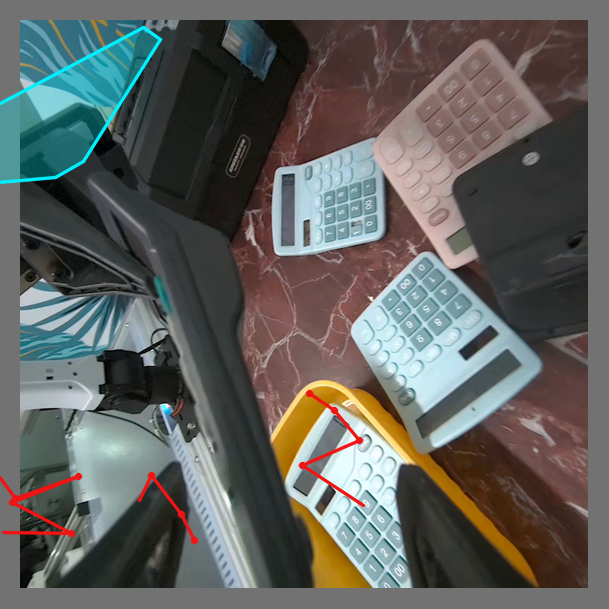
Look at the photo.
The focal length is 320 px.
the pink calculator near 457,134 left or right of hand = right
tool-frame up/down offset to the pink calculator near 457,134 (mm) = up 84
